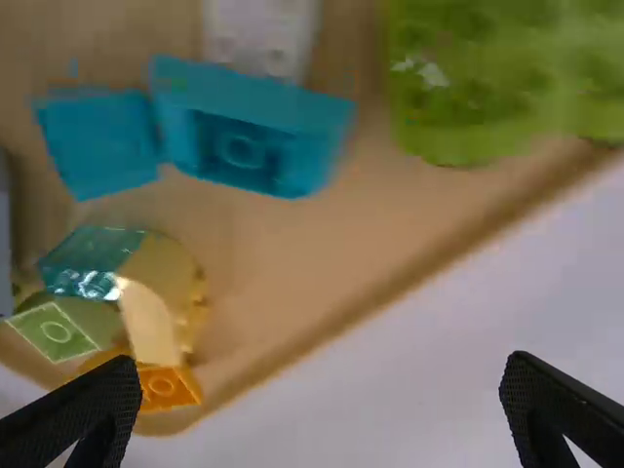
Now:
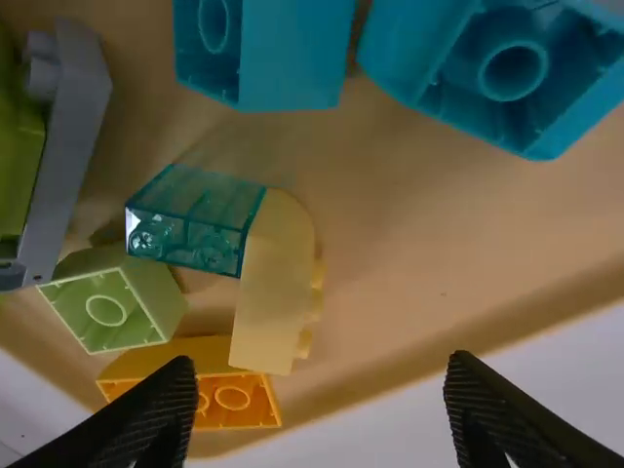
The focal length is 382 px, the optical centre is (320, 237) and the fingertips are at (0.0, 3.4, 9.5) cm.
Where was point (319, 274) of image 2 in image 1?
[195, 290]
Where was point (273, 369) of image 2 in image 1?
[168, 361]
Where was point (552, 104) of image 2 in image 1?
[280, 168]
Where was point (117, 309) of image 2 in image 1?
[63, 330]
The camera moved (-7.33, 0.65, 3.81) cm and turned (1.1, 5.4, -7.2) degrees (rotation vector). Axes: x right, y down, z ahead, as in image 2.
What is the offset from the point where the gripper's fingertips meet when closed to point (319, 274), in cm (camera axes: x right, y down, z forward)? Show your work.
In image 1: (195, 290)
Lens distortion: small
Without the rotation = (195, 290) rotated by (-1.1, -5.4, 7.2) degrees = (147, 281)
Disparity in x = 147 − 319 = -172 px
Pixels from centre = 147 − 320 = -173 px
Depth = (focal length × move right − pixels from centre × move ahead) / disparity = (382 × (-7.33) − (-173) × 3.81) / (-172) = (-2800.06 − (-659.13)) / (-172) = -2140.93 / (-172) = 12.4 cm
Right of the camera = (x − centre x) × depth / focal length = (319 − 320) × 12.4 / 382 = 0.0 cm
Down from the camera = (y − centre y) × depth / focal length = (274 − 237) × 12.4 / 382 = 1.2 cm
Offset = (right, down, depth) − fingertips = (0.0, 1.2, 12.4) − (0.0, 3.4, 9.5) = (0.0, -2.2, 2.9) cm
Between the fingers? no
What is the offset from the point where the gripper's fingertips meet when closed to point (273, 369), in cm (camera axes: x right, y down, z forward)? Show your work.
In image 1: (168, 361)
Lens distortion: small
Without the rotation = (168, 361) rotated by (-1.1, -5.4, 7.2) degrees = (108, 352)
Disparity in x = 108 − 273 = -165 px
Pixels from centre = 108 − 320 = -212 px
Depth = (focal length × move right − pixels from centre × move ahead) / disparity = (382 × (-7.33) − (-212) × 3.81) / (-165) = (-2800.06 − (-807.72)) / (-165) = -1992.34 / (-165) = 12.1 cm
Right of the camera = (x − centre x) × depth / focal length = (273 − 320) × 12.1 / 382 = -1.5 cm
Down from the camera = (y − centre y) × depth / focal length = (369 − 237) × 12.1 / 382 = 4.2 cm
Offset = (right, down, depth) − fingertips = (-1.5, 4.2, 12.1) − (0.0, 3.4, 9.5) = (-1.5, 0.8, 2.6) cm
Between the fingers? no
